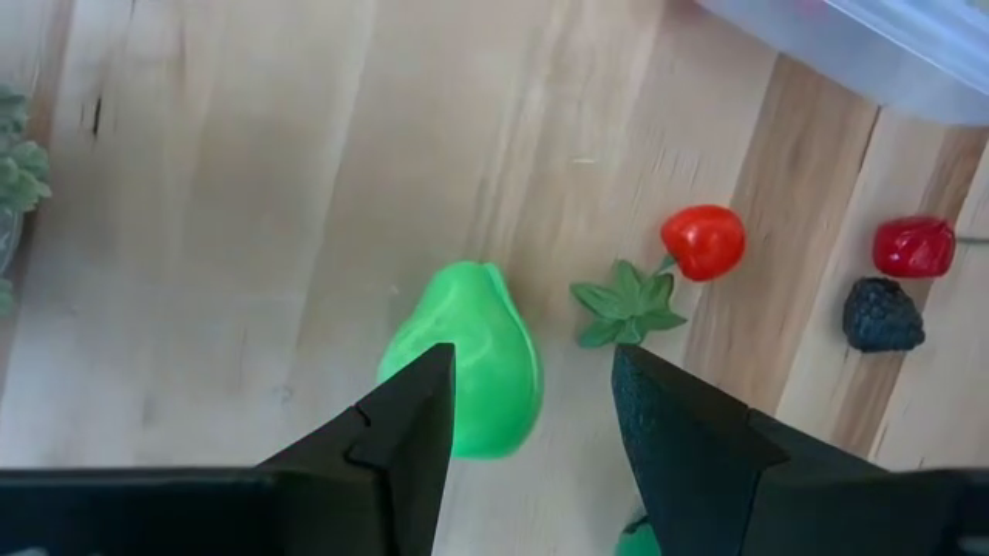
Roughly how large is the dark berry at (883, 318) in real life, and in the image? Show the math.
Real size ~ 2.6 cm
Edges: (883, 278), (883, 351)
Size in the image = 351 - 278 = 73 px
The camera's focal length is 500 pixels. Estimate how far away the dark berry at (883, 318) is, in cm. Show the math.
Distance from the camera = focal length * real size / size in the image = 500 * 2.6 / 73 = 17.8 cm
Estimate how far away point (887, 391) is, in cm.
19.6
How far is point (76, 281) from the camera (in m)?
0.165
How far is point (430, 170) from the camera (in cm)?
17.1
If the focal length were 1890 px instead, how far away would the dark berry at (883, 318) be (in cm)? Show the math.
Distance from the camera = focal length * real size / size in the image = 1890 * 2.6 / 73 = 67.3 cm
